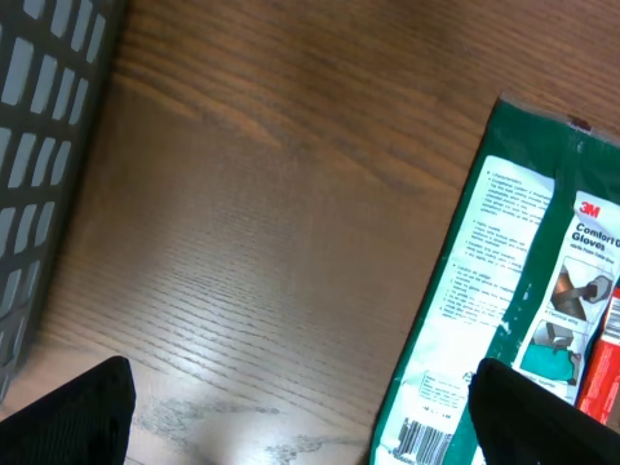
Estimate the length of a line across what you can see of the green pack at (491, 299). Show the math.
True size: about 12.3 cm
Edge pixels: (431, 277), (592, 337)
Size in pixels = sqrt((592 - 431)^2 + (337 - 277)^2) = 172 px
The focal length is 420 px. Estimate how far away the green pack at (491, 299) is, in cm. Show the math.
Distance = focal length * true size / size in pixels = 420 * 12.3 / 172 = 30.0 cm
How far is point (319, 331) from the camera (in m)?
0.305
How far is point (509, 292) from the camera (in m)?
0.292
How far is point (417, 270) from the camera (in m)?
0.303
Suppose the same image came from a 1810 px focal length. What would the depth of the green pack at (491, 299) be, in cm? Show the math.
Distance = focal length * true size / size in pixels = 1810 * 12.3 / 172 = 129.4 cm
